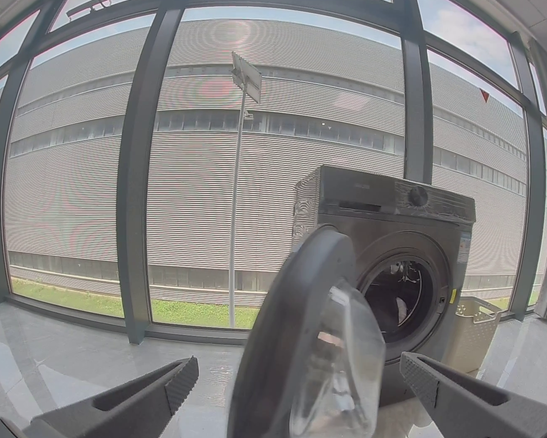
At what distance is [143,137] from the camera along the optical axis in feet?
3.345

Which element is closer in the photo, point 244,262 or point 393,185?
point 393,185

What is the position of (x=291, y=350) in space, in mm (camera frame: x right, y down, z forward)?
(15, 124, 182)

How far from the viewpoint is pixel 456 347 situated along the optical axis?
2.236 ft

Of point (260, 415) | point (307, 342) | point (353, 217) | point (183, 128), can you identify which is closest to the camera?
point (260, 415)

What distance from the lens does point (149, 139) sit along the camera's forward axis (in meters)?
1.070

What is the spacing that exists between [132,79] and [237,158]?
2.768ft

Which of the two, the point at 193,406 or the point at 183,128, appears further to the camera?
the point at 183,128

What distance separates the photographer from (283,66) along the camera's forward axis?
1.107 metres

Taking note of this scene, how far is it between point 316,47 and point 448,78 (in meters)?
0.970

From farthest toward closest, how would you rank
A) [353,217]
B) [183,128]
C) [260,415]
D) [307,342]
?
[183,128], [353,217], [307,342], [260,415]

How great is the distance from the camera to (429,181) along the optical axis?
0.985 metres

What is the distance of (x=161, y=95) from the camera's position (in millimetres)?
1080

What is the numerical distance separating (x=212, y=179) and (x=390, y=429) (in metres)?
1.336

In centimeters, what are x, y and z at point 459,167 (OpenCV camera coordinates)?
(122.3, -38.8, 115.0)

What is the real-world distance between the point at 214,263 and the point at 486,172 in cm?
196.6

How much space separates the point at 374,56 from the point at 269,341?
1.609 m

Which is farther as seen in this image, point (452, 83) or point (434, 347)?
point (452, 83)

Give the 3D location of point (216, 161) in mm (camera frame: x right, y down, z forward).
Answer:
(-295, -299, 1113)

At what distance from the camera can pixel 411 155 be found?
3.548 feet

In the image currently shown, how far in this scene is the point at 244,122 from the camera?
111.1 centimetres

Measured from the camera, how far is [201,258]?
1120 millimetres

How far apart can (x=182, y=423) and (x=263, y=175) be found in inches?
43.95
